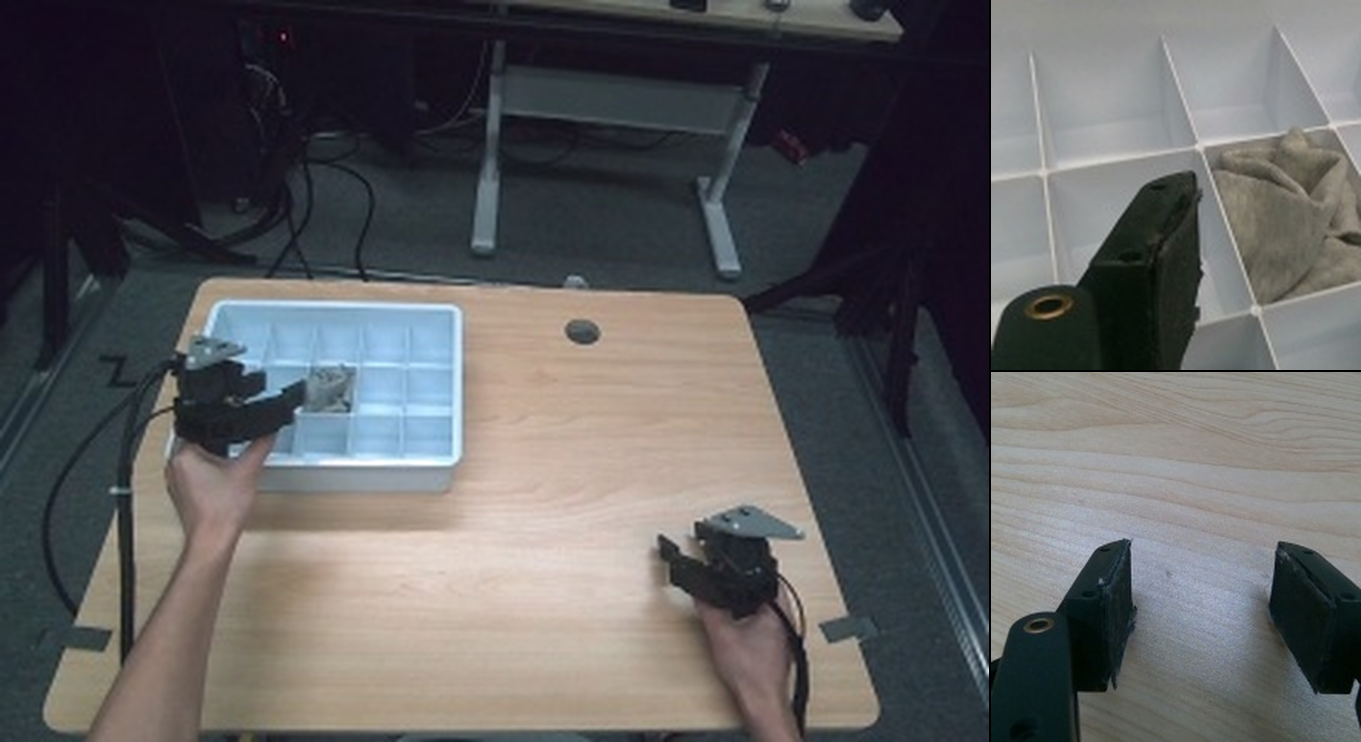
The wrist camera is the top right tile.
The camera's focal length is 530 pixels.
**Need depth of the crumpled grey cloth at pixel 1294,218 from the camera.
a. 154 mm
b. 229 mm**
b.

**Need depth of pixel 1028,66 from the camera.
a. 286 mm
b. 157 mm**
a.

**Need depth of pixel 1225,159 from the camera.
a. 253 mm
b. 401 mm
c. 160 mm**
a.

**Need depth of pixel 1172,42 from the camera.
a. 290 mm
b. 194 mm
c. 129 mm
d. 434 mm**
a.

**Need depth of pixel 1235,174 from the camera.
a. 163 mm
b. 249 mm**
b.

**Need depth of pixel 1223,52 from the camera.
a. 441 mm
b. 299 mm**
b.

